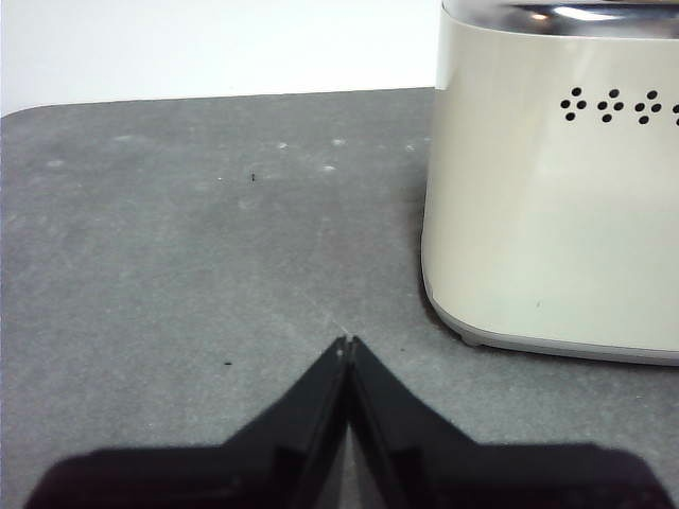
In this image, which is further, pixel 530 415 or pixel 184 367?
pixel 184 367

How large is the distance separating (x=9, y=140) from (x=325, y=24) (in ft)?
1.375

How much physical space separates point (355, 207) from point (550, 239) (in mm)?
222

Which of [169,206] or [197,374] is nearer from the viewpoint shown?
[197,374]

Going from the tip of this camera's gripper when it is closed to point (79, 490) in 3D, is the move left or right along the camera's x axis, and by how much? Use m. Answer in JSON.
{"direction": "left", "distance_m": 0.029}

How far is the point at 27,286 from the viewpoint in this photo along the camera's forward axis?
33.4 centimetres

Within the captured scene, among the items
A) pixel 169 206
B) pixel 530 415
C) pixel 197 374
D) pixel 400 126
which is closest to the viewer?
pixel 530 415

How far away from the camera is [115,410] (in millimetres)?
247

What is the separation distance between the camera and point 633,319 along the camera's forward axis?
9.17 inches

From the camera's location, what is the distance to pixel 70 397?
25.4 cm

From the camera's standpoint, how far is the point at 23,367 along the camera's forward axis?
27.2 centimetres

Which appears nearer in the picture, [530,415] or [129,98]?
[530,415]

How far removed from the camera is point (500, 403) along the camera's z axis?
0.246 metres

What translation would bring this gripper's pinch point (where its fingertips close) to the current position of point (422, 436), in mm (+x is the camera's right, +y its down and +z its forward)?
(13, 3, -52)

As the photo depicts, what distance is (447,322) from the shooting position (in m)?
0.275

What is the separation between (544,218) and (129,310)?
0.252m

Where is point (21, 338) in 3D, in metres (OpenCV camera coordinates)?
(-0.196, 0.050, 0.291)

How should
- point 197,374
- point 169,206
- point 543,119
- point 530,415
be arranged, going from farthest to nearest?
point 169,206, point 197,374, point 530,415, point 543,119

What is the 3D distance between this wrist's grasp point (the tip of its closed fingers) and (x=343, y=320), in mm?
166

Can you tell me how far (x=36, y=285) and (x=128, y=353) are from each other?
0.363 ft

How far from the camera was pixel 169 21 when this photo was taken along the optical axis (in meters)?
0.639

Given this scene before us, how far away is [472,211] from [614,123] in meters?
0.067

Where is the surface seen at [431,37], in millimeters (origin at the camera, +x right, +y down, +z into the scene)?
(119, -309, 686)

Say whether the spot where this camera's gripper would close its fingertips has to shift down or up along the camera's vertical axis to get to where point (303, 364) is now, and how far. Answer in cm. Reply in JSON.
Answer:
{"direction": "down", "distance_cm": 3.4}

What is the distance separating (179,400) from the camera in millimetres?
251

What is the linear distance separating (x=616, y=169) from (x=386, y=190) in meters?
0.261

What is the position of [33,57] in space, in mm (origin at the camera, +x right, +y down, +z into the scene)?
(-421, -265, 645)
